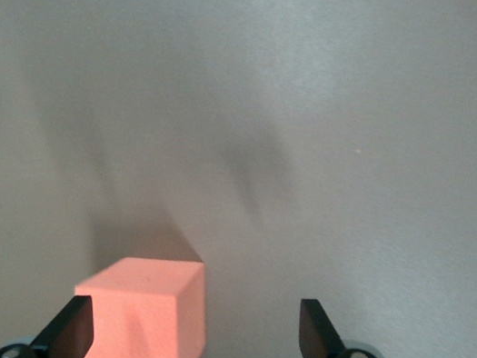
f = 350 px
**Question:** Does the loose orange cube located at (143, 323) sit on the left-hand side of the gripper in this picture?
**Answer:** yes

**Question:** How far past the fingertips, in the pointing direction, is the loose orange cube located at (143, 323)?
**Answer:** 2.0 centimeters in the pointing direction.

